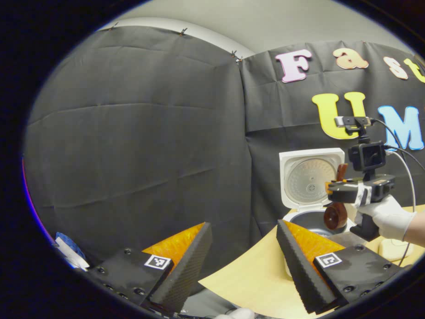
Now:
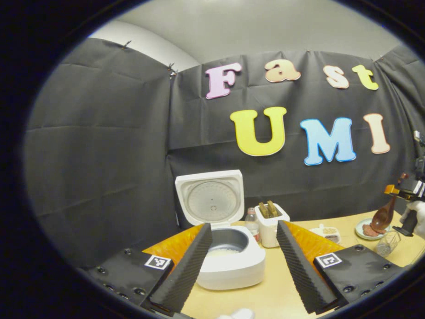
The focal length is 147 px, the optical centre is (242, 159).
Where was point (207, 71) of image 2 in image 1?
[277, 57]
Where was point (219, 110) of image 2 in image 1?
[298, 93]
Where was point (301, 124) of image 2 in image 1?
[379, 110]
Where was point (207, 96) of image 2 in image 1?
[283, 80]
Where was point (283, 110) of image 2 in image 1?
[362, 95]
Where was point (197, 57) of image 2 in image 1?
[251, 48]
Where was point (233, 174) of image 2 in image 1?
[336, 151]
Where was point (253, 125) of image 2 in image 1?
[335, 108]
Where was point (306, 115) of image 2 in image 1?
[382, 101]
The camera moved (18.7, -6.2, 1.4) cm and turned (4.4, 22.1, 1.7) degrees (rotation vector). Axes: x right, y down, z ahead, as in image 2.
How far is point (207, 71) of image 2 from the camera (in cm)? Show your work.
In image 1: (277, 57)
Lens distortion: too large to triangulate
Estimated depth ≈ 103.1 cm
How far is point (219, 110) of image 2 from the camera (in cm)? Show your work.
In image 1: (298, 93)
Lens distortion: too large to triangulate
Estimated depth ≈ 99.7 cm
